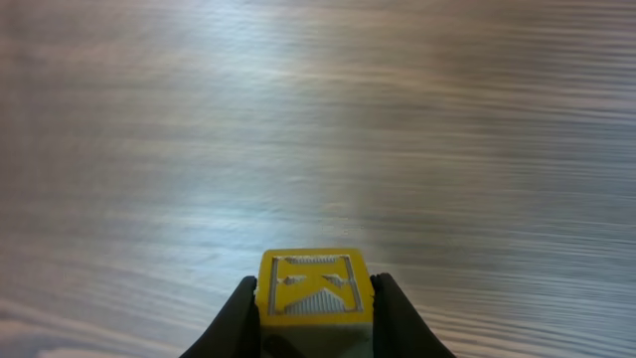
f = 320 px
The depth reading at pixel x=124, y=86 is 0.175 m.
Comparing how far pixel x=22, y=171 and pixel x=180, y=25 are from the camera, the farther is pixel x=22, y=171.
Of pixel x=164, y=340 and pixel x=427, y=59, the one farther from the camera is pixel x=164, y=340.
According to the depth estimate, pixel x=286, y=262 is 0.095 m from the camera.
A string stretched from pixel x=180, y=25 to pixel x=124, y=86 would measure 0.048 m.
